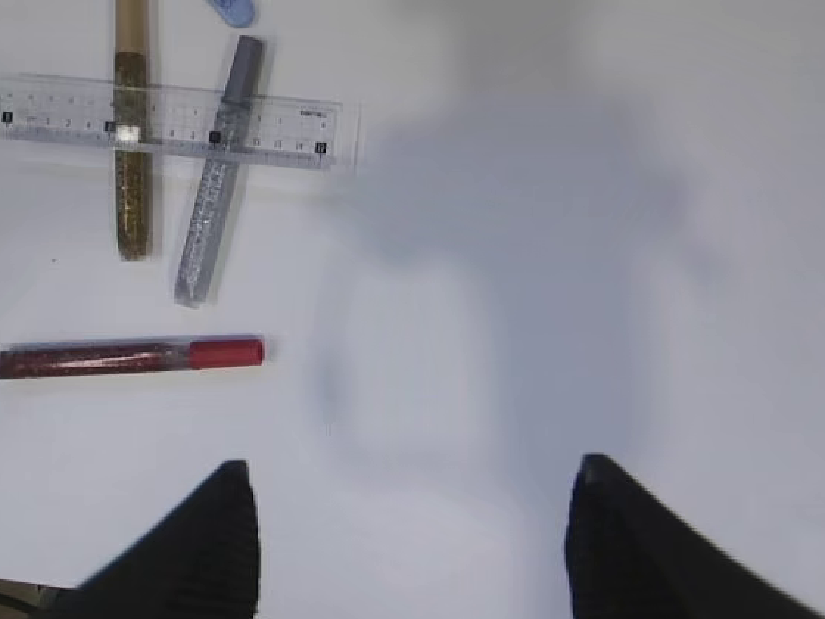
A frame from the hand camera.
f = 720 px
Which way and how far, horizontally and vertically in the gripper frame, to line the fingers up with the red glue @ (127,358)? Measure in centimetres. You'd move 13.2 centimetres to the left and 8.5 centimetres down.
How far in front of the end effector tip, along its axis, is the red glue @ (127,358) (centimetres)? Roughly 21.4 centimetres.
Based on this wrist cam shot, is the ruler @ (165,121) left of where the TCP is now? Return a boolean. true
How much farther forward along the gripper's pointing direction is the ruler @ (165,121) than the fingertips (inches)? The ruler @ (165,121): 10.4 inches.
